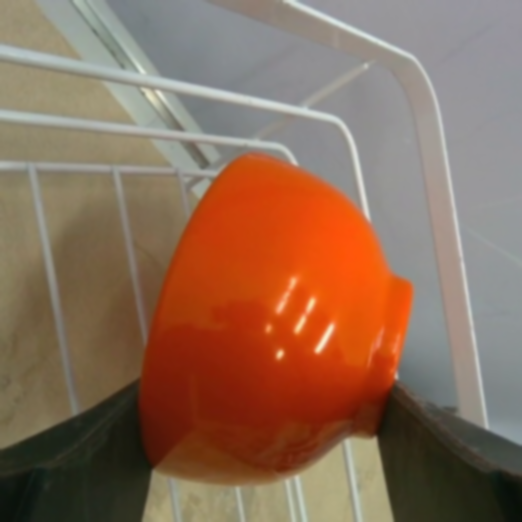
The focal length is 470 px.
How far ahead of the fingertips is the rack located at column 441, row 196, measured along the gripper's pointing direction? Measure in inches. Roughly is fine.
3 inches
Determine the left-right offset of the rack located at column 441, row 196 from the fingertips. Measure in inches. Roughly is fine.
Right 3 inches
